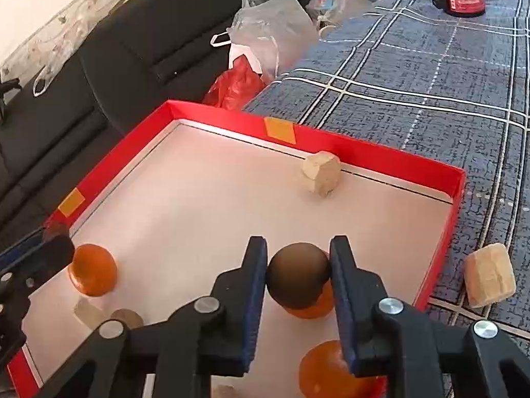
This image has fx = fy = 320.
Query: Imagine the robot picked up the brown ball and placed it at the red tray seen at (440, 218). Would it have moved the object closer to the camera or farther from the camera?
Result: farther
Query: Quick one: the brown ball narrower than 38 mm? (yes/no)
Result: yes
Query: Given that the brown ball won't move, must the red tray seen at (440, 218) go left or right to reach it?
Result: left
